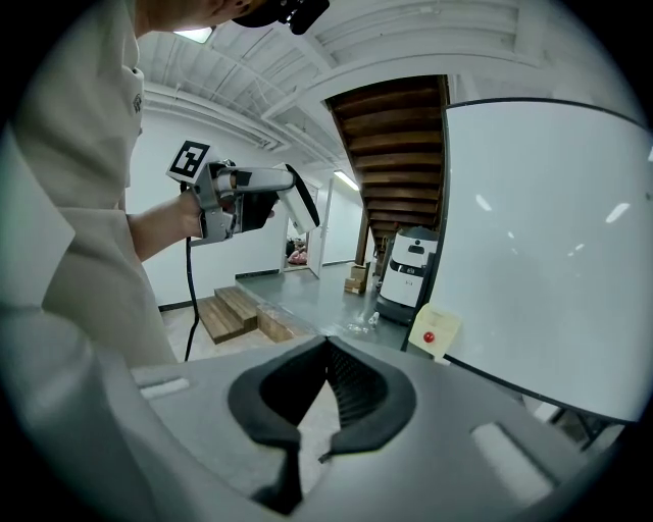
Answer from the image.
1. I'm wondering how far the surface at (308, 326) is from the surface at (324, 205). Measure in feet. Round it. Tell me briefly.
roughly 8 feet
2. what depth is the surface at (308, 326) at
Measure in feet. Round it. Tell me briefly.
5 feet from the camera.
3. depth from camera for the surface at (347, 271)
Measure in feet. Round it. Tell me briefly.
13 feet.
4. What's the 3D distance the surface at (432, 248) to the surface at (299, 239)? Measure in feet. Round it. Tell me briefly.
Straight line: 13 feet.
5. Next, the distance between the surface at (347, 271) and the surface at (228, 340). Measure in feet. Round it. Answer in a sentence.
The distance is about 10 feet.
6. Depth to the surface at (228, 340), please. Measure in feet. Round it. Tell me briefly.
Close to 4 feet.
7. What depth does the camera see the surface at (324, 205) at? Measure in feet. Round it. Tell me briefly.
Approximately 10 feet.
